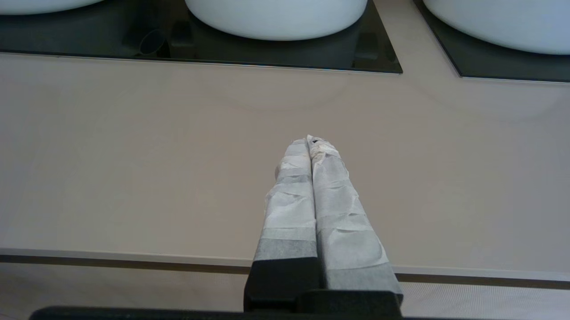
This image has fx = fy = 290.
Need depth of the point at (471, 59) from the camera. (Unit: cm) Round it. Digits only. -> 41
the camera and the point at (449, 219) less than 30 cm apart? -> yes
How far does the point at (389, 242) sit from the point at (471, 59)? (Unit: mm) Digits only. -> 331
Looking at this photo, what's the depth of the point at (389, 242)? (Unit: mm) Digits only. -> 240
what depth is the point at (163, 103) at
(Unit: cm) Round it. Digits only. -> 34
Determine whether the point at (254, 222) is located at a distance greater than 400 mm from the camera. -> no
